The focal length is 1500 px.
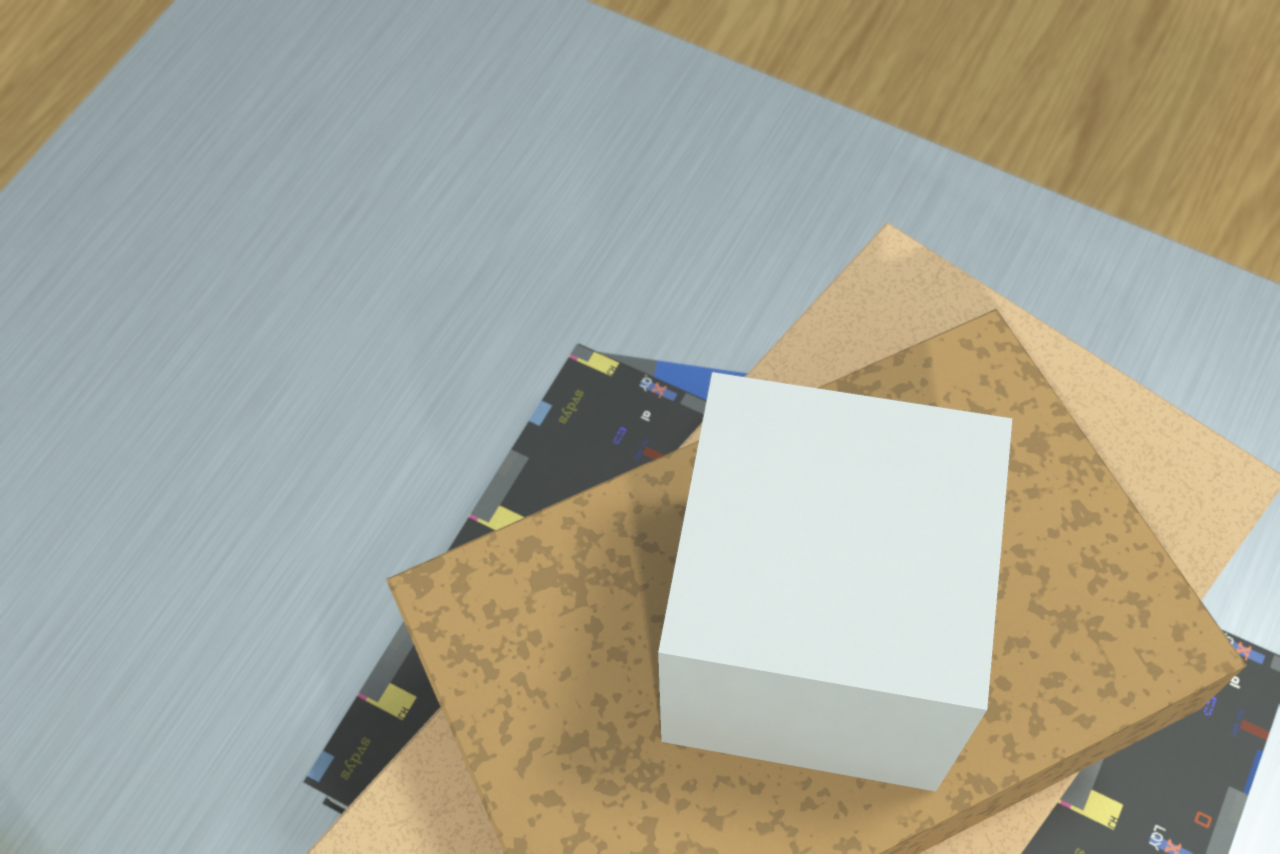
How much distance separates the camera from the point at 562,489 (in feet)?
1.295

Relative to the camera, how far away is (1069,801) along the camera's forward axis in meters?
0.354

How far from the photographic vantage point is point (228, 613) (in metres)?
0.419

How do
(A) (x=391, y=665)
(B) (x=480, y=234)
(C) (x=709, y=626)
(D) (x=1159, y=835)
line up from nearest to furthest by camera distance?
(C) (x=709, y=626) < (D) (x=1159, y=835) < (A) (x=391, y=665) < (B) (x=480, y=234)

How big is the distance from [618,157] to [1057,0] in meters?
1.280

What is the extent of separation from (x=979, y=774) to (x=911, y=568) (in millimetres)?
59

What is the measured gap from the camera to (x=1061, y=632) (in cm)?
29.5

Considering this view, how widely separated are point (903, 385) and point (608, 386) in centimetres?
10.9

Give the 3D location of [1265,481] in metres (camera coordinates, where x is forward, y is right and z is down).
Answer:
(0.342, 0.143, 0.012)

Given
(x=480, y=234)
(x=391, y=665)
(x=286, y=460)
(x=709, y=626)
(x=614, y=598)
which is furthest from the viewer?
(x=480, y=234)

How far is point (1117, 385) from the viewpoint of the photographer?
0.354 metres

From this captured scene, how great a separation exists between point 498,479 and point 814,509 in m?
0.160

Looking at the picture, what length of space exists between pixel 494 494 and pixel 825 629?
16.9cm

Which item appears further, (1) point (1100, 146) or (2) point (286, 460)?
(1) point (1100, 146)

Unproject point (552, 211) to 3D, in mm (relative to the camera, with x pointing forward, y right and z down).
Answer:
(479, -28, -69)

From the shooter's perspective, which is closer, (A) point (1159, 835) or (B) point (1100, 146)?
(A) point (1159, 835)

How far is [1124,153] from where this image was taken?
1527 millimetres

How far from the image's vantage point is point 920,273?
1.214 feet

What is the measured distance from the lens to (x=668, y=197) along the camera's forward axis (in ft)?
1.578

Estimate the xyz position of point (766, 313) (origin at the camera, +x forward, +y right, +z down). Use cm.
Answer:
(46.0, 3.9, -3.5)

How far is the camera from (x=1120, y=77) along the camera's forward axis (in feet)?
5.158

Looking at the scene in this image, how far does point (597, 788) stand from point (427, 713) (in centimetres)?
9.6

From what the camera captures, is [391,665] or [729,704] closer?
[729,704]
